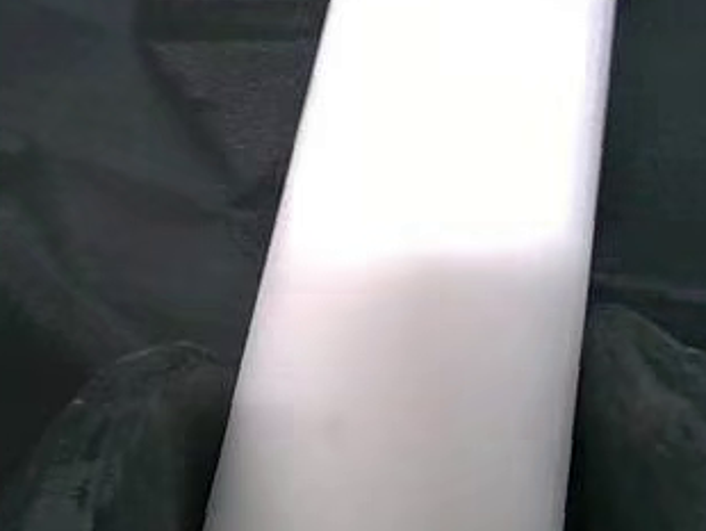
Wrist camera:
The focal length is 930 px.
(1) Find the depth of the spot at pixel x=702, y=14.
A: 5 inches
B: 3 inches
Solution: A
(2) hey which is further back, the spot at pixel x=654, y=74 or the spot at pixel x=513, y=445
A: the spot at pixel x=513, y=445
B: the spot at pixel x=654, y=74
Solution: B
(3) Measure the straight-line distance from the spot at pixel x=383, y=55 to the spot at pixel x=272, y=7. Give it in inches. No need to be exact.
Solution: 1 inch
